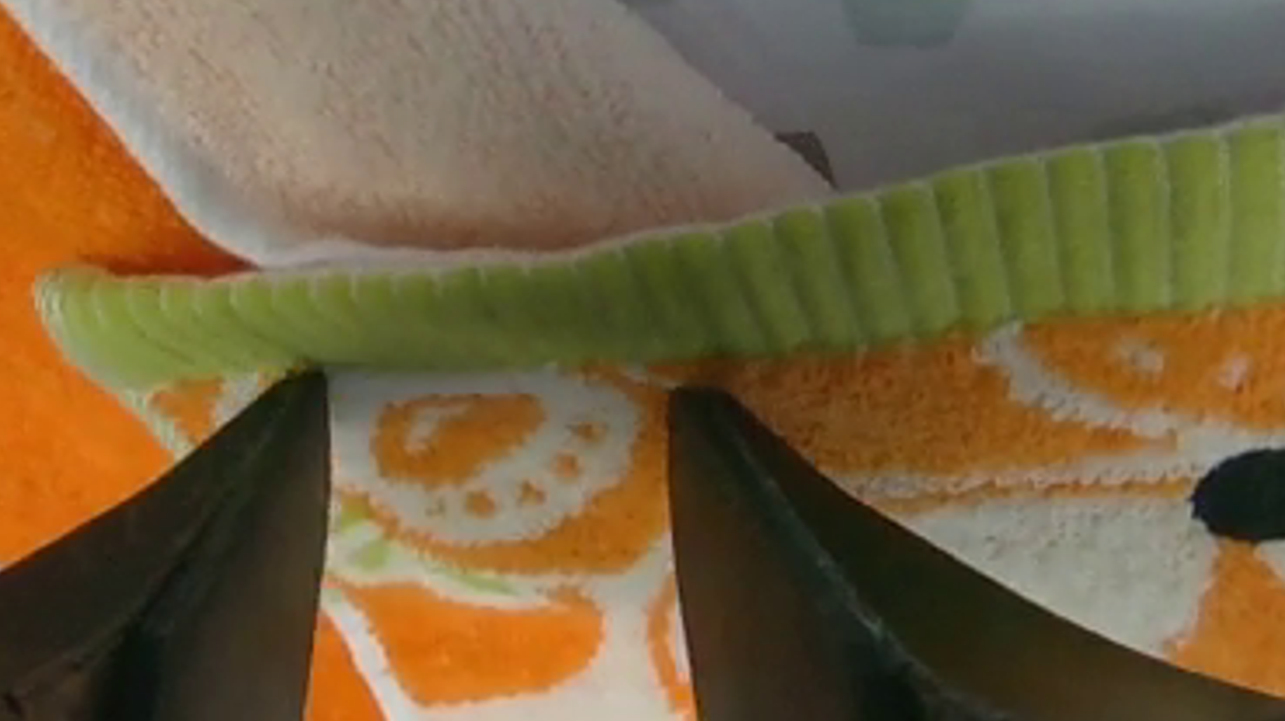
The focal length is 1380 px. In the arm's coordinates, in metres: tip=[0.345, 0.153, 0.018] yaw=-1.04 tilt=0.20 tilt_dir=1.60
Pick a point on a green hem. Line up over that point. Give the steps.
Green hem: at (865, 262)
Spot straight below the gripper: (495, 412)
Error right in the image ~ 0.034 m
Error up in the image ~ 0.032 m
Image right, in the arm's axes = (cos(yaw), sin(yaw)) = (cos(-1.04), sin(-1.04)) = (0.506, -0.862)
Image up, in the arm's axes = (-sin(yaw), cos(yaw)) = (0.862, 0.506)
Move = error right * image right + error up * image up = 0.034 * (0.506, -0.862) + 0.032 * (0.862, 0.506) = (0.045, -0.013) m
Goal = tip + move = (0.345, 0.153) + (0.045, -0.013) = (0.390, 0.140) m
Distance to move = sqrt(0.045**2 + (-0.013)**2) = 0.047 m
Lined up already (within 0.02 m)? 0.047 >= 0.02, so no
